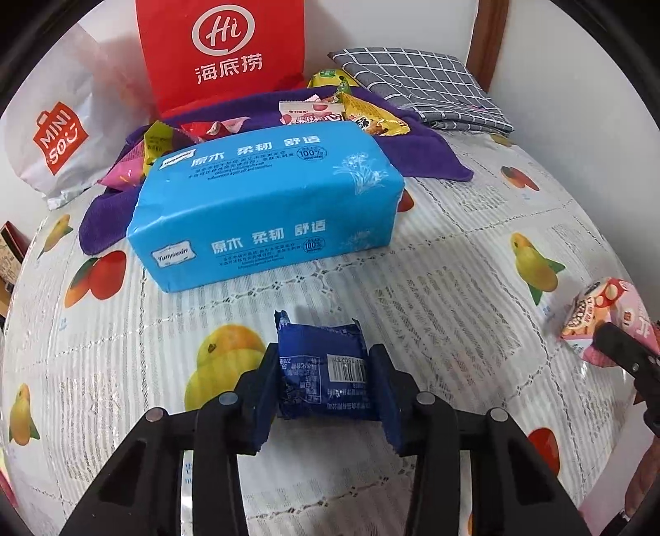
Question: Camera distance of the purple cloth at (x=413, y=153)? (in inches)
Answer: 8.0 inches

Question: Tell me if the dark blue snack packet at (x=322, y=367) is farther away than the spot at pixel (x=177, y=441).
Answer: yes

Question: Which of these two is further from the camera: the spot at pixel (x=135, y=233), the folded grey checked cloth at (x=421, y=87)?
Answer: the folded grey checked cloth at (x=421, y=87)

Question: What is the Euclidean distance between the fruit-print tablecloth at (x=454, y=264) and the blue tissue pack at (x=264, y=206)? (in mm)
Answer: 131 millimeters

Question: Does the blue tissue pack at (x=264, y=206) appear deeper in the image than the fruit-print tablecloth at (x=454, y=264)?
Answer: no

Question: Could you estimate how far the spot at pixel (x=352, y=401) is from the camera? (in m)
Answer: 0.097 meters

